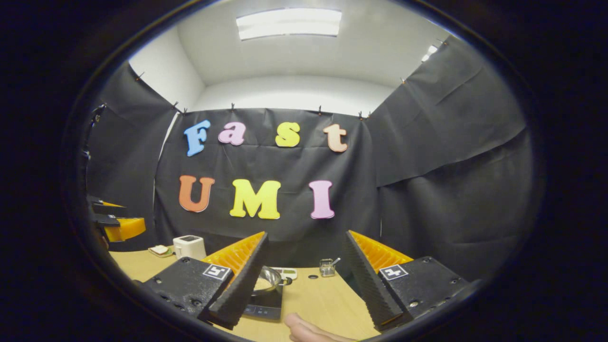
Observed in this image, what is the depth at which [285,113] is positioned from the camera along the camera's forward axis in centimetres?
136.0

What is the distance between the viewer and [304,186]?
110.9cm

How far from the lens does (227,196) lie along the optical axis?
1005 mm

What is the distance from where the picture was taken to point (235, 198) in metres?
1.014

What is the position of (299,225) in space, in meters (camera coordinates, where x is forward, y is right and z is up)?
(0.992, -0.037, -0.398)

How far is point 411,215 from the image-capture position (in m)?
0.701

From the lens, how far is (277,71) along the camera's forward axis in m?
2.187

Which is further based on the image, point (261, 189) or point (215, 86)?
point (215, 86)

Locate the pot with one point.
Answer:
(269, 276)

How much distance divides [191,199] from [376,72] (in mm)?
3642

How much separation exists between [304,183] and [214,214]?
718 millimetres

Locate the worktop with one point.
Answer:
(314, 294)

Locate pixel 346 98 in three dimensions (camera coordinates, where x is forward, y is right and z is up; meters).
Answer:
(1.966, 0.609, 1.293)

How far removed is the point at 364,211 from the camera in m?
1.039

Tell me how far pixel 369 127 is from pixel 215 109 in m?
1.574

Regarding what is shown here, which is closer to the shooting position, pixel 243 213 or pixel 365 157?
pixel 243 213

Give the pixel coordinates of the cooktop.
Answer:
[263, 309]

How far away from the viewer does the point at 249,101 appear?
70.43 inches

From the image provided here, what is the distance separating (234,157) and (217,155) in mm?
152

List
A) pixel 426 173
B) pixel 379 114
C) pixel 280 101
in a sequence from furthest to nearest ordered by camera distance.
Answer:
pixel 280 101 > pixel 379 114 > pixel 426 173
